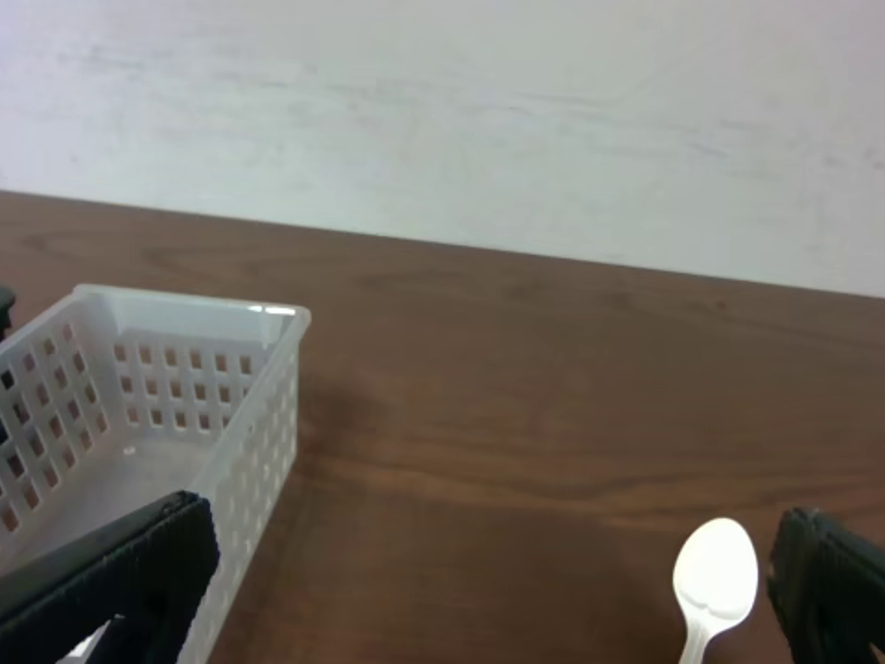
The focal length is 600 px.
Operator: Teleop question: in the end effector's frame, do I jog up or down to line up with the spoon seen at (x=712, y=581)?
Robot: down
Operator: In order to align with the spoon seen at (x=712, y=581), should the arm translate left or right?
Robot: right
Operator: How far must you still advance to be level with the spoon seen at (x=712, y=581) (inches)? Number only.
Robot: 5.3
